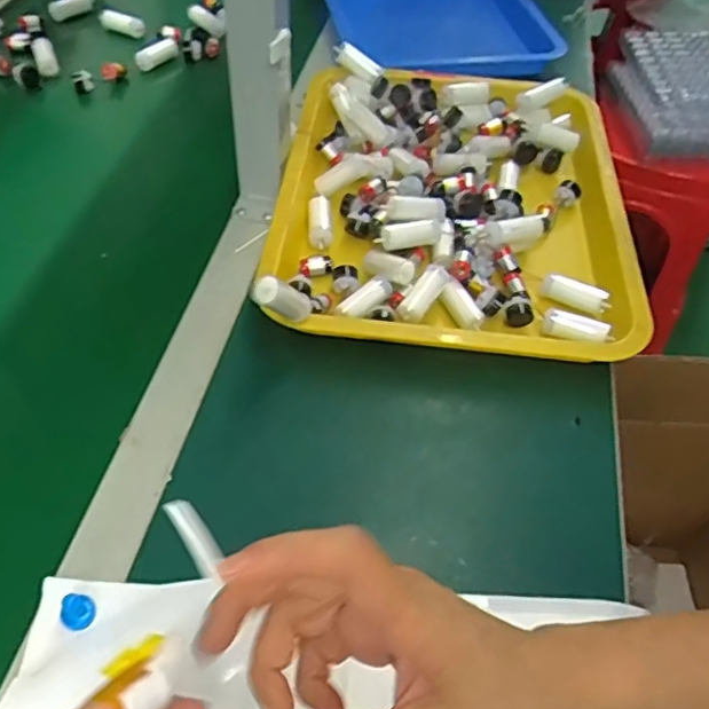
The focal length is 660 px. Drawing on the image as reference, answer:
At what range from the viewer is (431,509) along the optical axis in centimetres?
43.1

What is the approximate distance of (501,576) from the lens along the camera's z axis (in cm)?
40.6

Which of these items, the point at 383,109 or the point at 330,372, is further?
the point at 383,109

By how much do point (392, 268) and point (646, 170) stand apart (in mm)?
866

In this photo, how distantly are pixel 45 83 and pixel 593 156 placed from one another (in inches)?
23.82

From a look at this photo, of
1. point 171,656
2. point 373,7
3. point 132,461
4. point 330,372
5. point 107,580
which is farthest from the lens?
point 373,7

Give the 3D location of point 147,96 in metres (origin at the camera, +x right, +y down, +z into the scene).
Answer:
(-0.244, -0.303, 0.775)

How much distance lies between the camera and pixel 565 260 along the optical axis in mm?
602

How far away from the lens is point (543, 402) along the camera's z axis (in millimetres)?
486

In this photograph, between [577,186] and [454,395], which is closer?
[454,395]

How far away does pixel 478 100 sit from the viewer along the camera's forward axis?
2.248ft

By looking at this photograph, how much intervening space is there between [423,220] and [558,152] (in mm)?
191

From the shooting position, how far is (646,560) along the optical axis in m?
1.119

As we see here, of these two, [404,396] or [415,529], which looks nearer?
[415,529]

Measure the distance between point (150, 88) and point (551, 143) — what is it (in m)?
0.465

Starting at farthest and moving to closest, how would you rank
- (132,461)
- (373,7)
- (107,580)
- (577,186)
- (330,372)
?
(373,7) → (577,186) → (330,372) → (132,461) → (107,580)

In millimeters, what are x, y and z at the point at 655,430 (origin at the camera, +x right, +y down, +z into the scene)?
(419, 105, 918)

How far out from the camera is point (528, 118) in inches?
26.31

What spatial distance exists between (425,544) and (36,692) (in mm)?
232

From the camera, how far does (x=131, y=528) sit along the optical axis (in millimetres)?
411

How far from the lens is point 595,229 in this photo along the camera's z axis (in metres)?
0.592

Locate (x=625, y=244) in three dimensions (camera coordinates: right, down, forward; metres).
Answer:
(0.226, -0.092, 0.551)

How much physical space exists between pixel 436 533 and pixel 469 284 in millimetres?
212
